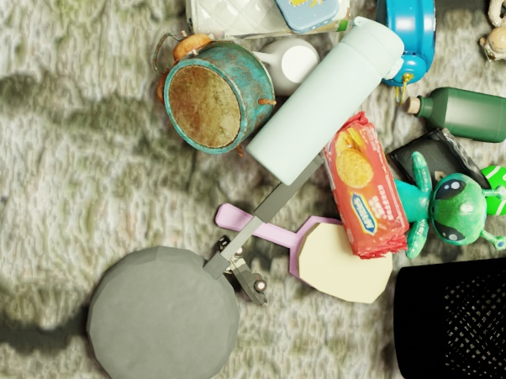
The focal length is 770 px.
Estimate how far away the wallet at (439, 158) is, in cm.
97.9
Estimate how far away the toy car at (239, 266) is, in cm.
93.1
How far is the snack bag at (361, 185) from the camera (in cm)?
92.9
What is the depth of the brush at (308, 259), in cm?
95.1
